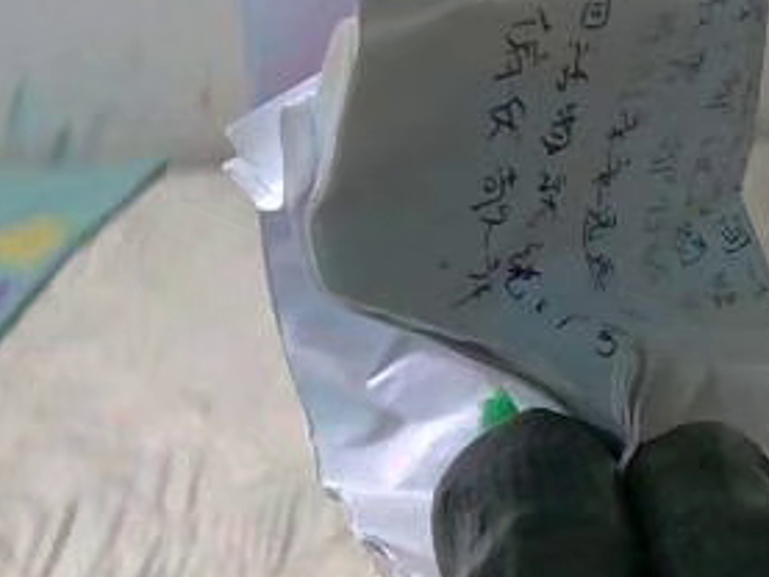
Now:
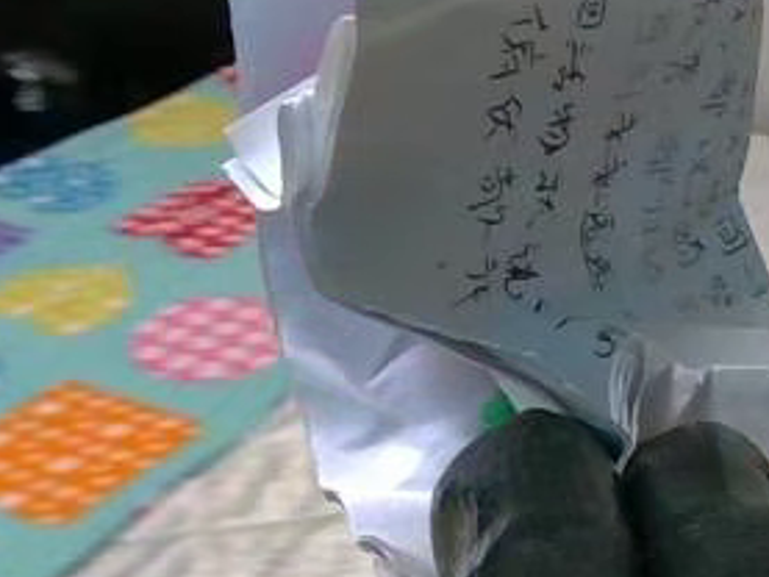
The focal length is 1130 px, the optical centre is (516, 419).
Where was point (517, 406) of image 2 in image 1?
moved
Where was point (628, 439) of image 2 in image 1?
moved
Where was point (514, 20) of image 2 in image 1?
moved
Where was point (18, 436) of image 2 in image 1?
out of view
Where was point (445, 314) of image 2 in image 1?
moved
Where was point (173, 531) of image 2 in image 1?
out of view
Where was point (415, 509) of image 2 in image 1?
moved
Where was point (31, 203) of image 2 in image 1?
out of view
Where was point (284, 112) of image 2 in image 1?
on the gripper
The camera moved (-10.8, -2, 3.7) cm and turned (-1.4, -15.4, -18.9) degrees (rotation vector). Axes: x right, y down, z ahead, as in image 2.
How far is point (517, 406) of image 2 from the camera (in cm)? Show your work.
Match in image 1: it moved, so can't triangulate
Depth by eye ≈ 12.0 cm
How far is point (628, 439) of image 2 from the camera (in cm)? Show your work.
Match in image 1: it moved, so can't triangulate
Depth by eye ≈ 11.6 cm
